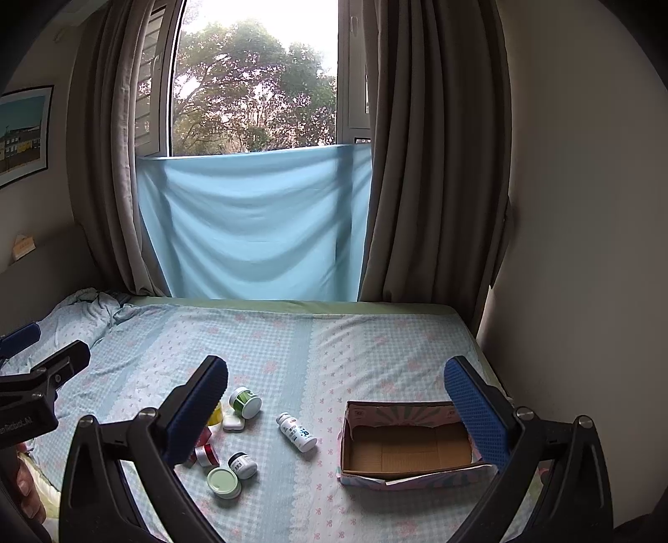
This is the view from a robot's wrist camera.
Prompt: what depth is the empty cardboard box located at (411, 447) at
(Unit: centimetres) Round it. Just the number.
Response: 49

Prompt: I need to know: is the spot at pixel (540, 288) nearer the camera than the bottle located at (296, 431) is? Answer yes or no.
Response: No

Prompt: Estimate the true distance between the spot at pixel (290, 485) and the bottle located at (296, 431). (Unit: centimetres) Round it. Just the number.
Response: 13

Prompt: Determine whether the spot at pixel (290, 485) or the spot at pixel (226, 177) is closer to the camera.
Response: spot at pixel (290, 485)

